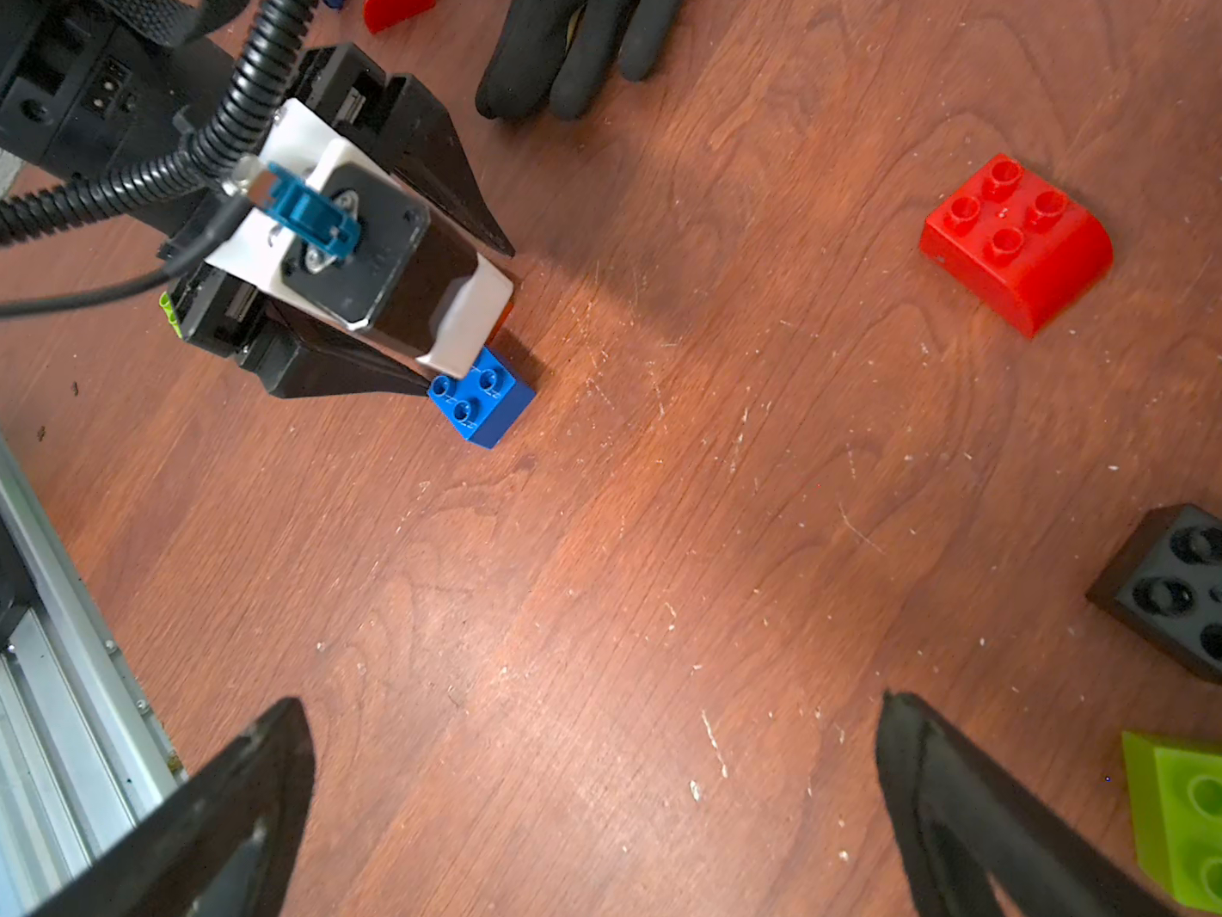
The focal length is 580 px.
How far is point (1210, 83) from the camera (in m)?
0.19
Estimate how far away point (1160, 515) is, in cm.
16.1
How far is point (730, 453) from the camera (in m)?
0.22
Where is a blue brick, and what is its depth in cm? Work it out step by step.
Location: (482, 404)
Endpoints: (453, 425), (506, 365)
Size in the image = √((506 - 453)² + (425 - 365)²) = 80 px
Actual size ≈ 3.2 cm
Distance from the camera = focal length × actual size / size in the image = 580 × 3.2 / 80 = 23.2 cm
